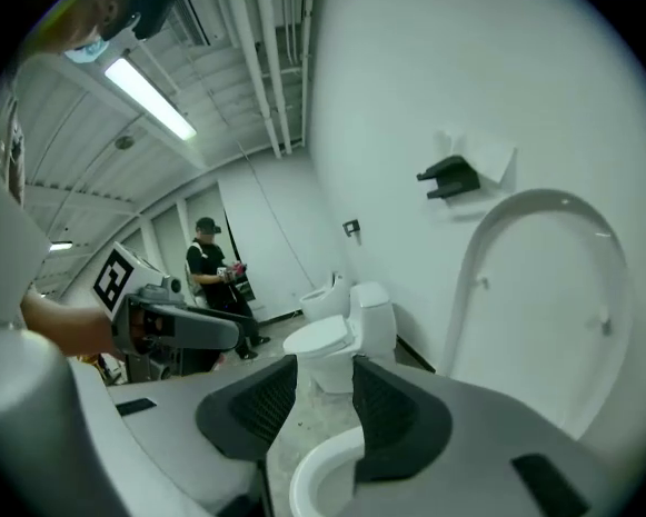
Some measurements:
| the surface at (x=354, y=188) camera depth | 134 centimeters |
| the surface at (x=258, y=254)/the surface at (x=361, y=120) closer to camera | the surface at (x=361, y=120) |
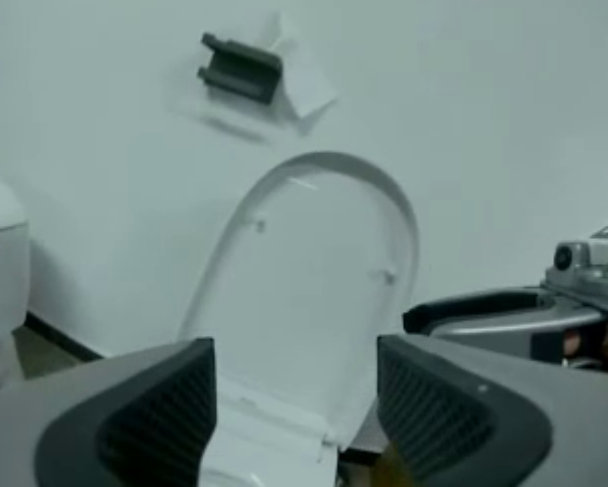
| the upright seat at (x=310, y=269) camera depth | 57 centimeters |
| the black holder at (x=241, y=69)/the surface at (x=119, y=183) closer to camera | the black holder at (x=241, y=69) |
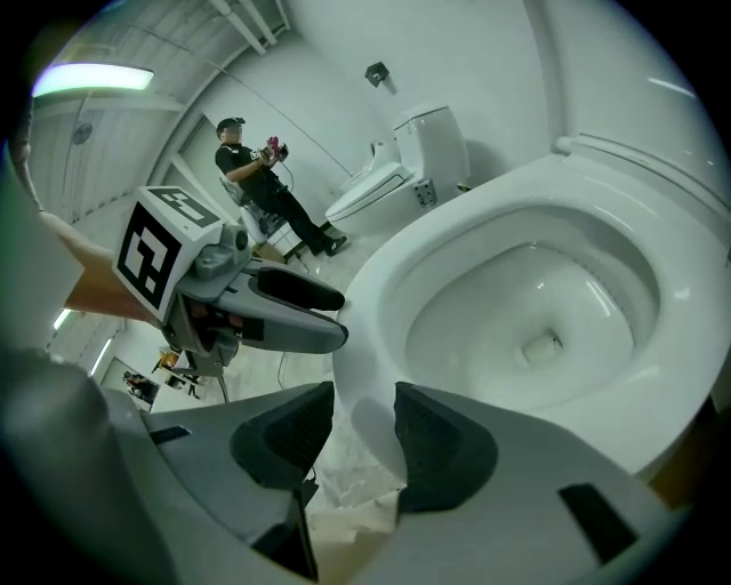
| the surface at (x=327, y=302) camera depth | 19 centimeters |
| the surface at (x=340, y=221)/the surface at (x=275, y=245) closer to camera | the surface at (x=340, y=221) |
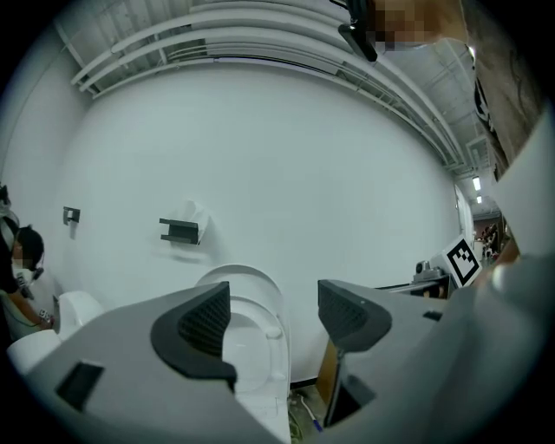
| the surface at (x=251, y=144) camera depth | 67 centimeters |
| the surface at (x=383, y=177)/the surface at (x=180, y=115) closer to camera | the surface at (x=180, y=115) |
